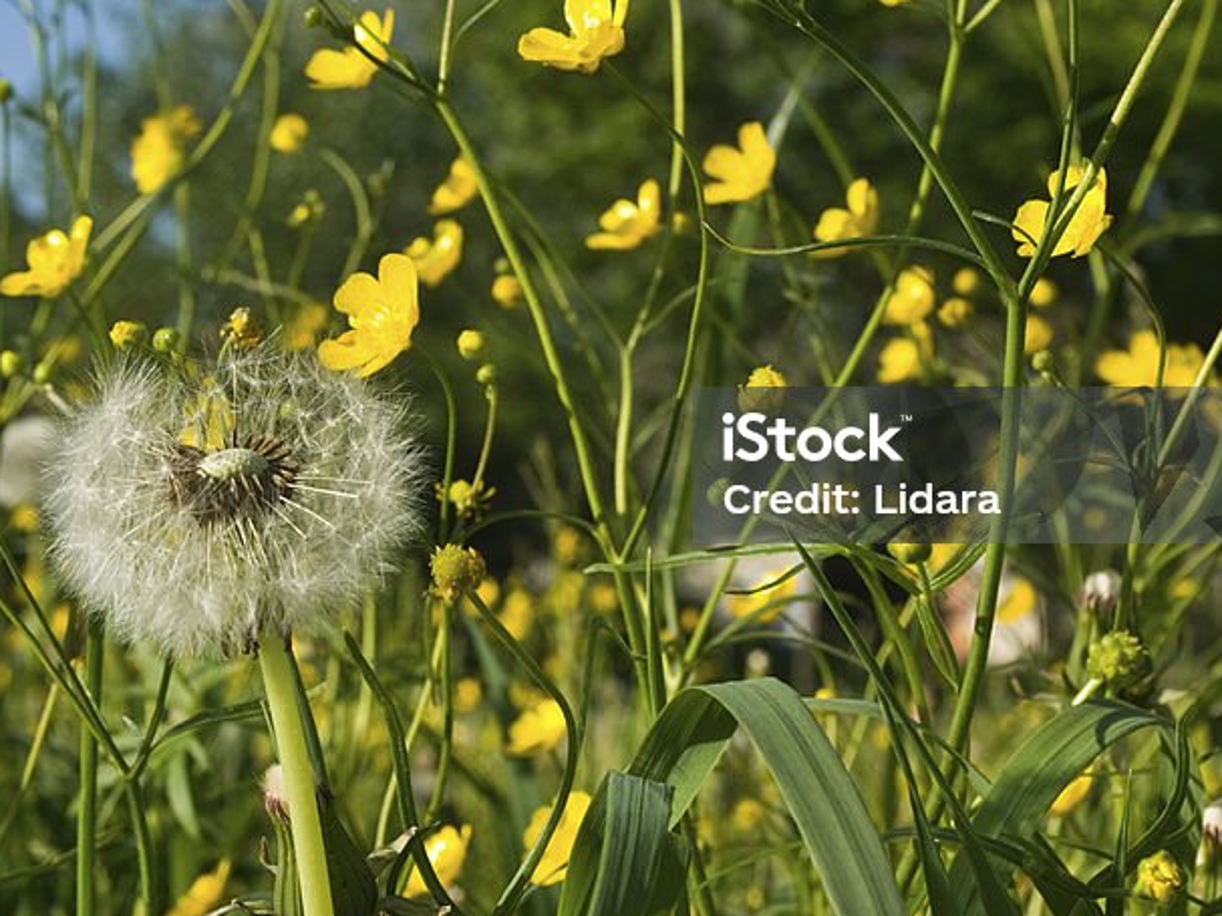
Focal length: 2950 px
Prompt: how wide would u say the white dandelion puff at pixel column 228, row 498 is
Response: 2.0 inches.

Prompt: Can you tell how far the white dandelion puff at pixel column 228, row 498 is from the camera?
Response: 15.5 inches.

